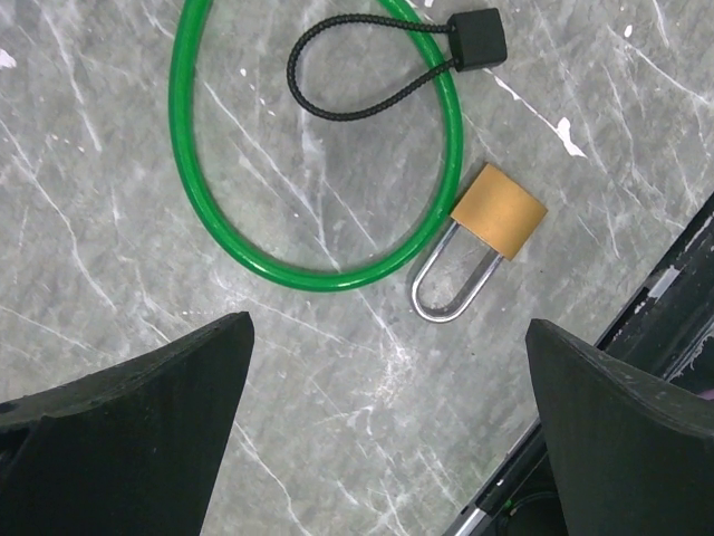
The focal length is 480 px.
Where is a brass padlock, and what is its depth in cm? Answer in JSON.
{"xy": [499, 211], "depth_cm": 33.0}
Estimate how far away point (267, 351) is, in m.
0.343
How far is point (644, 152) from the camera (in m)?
0.355
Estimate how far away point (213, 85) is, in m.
0.302
